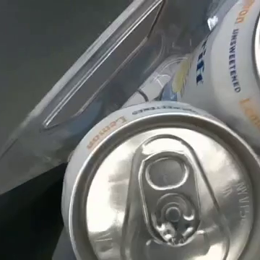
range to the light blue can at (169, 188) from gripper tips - 41 mm
